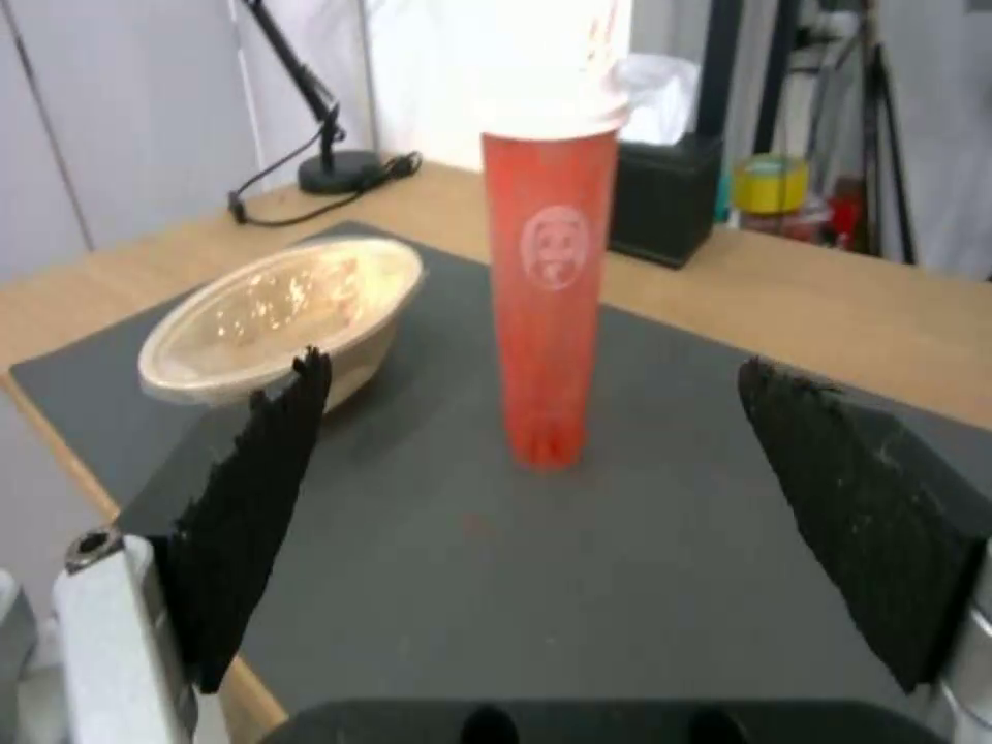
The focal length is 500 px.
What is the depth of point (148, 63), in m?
1.017
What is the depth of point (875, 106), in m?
1.937
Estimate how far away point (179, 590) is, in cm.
7.1
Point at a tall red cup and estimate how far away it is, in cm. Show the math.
Position in the image: (548, 311)
Opposite edges: (490, 281), (601, 287)
Size in the image = sqrt((601 - 490)^2 + (287 - 281)^2) = 111 px
Actual size ≈ 6.5 cm
Distance = focal length * actual size / size in the image = 500 * 6.5 / 111 = 29.3 cm
